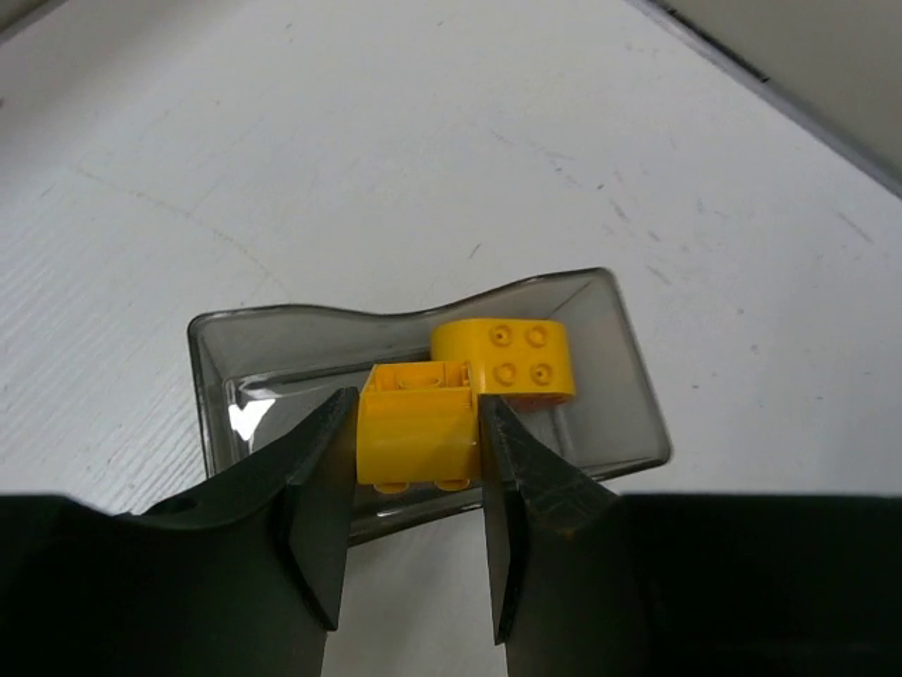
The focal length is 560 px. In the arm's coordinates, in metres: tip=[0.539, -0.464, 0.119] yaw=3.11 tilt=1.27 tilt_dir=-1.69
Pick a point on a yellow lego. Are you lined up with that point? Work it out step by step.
Yellow lego: at (417, 436)
Going straight down, the gripper lands at: (420, 406)
Error right in the picture ≈ -0.004 m
Error up in the picture ≈ -0.011 m
Picture right, in the arm's axes = (cos(yaw), sin(yaw)) = (cos(3.11), sin(3.11)) = (-1.000, 0.032)
Picture up, in the arm's axes = (-sin(yaw), cos(yaw)) = (-0.032, -1.000)
Move = error right · picture right + error up · picture up = -0.004 · (-1.000, 0.032) + (-0.011) · (-0.032, -1.000) = (0.004, 0.011) m
New position = tip + move = (0.539, -0.464) + (0.004, 0.011) = (0.543, -0.453) m
Distance to move = √(0.004² + 0.011²) = 0.012 m
Lined up (within 0.02 m)? 0.012 < 0.02, so yes
